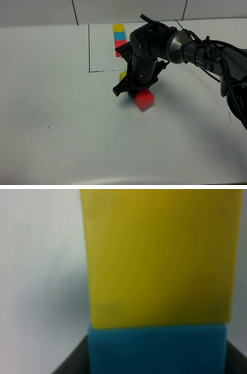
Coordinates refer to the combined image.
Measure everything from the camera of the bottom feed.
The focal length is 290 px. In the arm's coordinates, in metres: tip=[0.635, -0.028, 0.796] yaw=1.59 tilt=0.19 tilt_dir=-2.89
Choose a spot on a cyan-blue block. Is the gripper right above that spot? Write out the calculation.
Cyan-blue block: at (157, 357)
Where the gripper would land: (145, 348)
Error right in the image ≈ 0.004 m
Error up in the image ≈ 0.007 m (as if seen from straight overhead; perspective puts the point's pixel below the landing spot)
Image right, in the arm's axes = (cos(yaw), sin(yaw)) = (cos(1.59), sin(1.59)) = (-0.019, 1.000)
Image up, in the arm's axes = (-sin(yaw), cos(yaw)) = (-1.000, -0.019)
Move = error right × image right + error up × image up = 0.004 × (-0.019, 1.000) + 0.007 × (-1.000, -0.019) = (-0.007, 0.004) m
Goal = tip + move = (0.635, -0.028) + (-0.007, 0.004) = (0.628, -0.024) m
Length of the move = √((-0.007)² + 0.004²) = 0.008 m
Lined up (within 0.02 m)? 0.008 < 0.02, so yes
